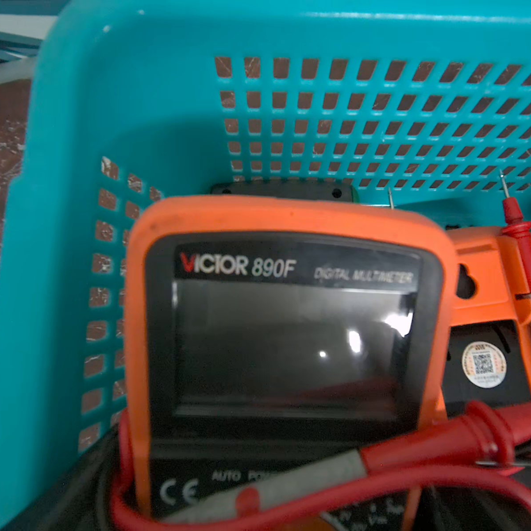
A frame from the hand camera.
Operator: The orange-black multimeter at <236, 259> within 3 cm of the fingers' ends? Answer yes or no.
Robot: no
